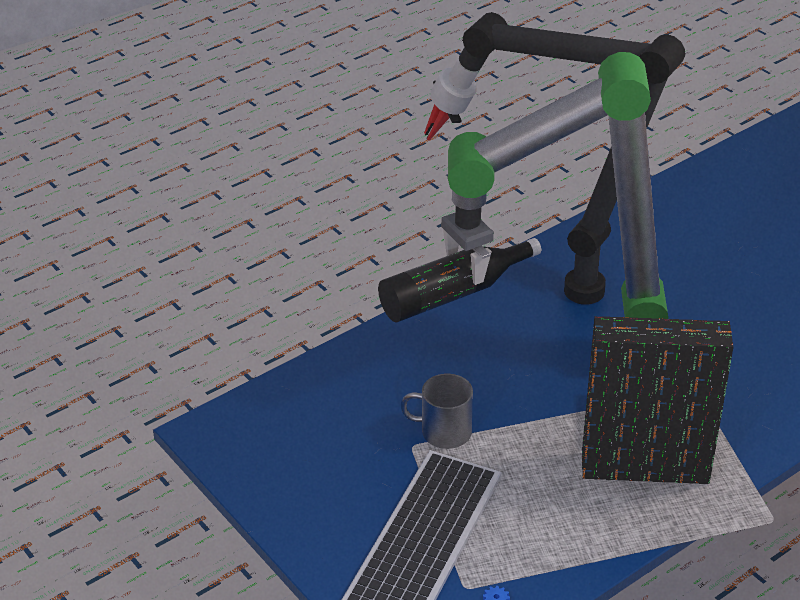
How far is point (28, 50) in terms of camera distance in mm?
5182

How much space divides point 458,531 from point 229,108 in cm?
274.0

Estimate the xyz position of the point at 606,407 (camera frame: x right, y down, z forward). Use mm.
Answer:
(329, 171, 2413)

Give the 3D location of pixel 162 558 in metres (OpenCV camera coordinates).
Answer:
(-0.543, 0.591, 3.459)

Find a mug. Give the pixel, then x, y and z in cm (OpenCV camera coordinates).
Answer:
(444, 410), at (7.4, 18.4, 252.2)

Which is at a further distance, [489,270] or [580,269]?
[580,269]

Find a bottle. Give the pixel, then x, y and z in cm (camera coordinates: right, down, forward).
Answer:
(446, 280), at (7.8, -3.3, 254.6)

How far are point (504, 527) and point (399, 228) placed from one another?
80.28 inches

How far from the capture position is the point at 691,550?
345.8cm

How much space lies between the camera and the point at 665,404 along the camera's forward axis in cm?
239.9

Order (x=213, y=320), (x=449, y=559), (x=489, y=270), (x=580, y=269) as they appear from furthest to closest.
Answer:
(x=213, y=320) > (x=580, y=269) > (x=489, y=270) > (x=449, y=559)

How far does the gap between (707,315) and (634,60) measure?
2.195ft

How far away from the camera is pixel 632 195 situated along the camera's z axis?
8.041 ft

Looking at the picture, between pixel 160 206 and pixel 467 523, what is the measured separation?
2303mm

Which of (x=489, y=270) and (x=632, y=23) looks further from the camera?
(x=632, y=23)

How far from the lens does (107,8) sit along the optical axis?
5.328 metres

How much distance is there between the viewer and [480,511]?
8.053 feet

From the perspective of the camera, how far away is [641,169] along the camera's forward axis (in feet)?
7.947

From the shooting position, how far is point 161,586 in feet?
11.147
